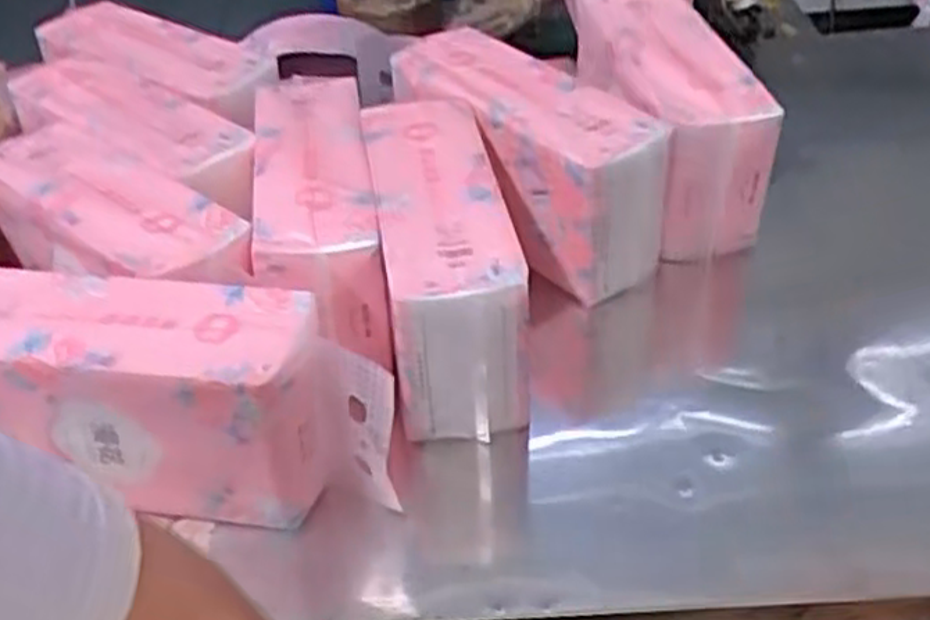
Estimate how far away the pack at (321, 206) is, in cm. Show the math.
Edges: (308, 77), (344, 347)
Physical size ≈ 20.5 cm
Size in the image = √((344 − 308)² + (347 − 77)²) = 272 px
Focal length ≈ 980 px
Distance from the camera = focal length × physical size / size in the image = 980 × 20.5 / 272 = 73.9 cm
